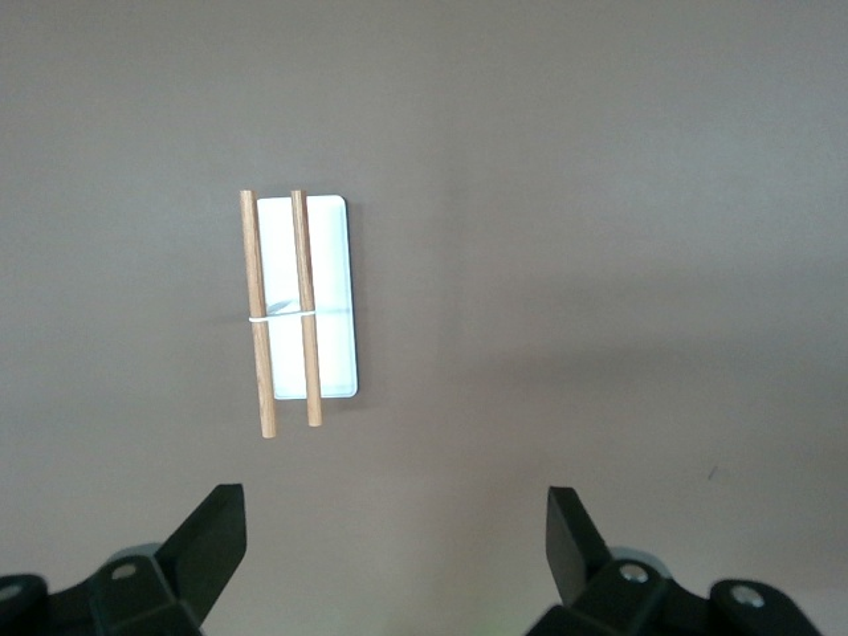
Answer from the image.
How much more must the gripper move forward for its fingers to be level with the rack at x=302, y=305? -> 36.3 cm.
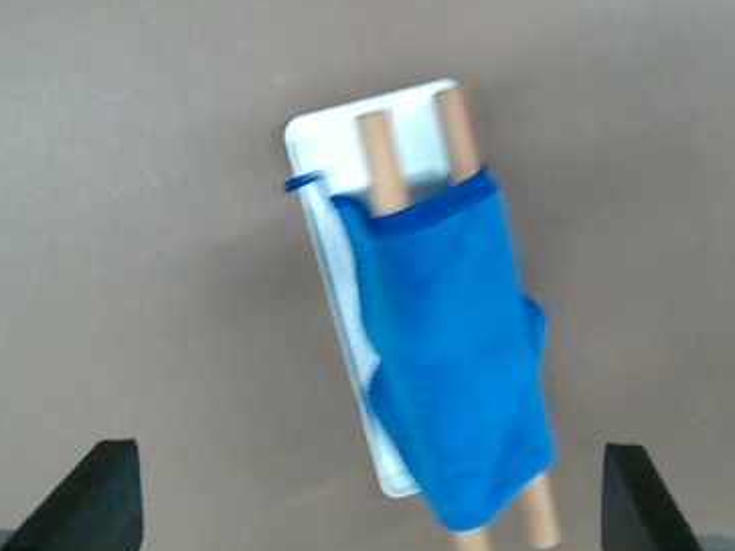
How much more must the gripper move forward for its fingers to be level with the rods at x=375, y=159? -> 18.3 cm.
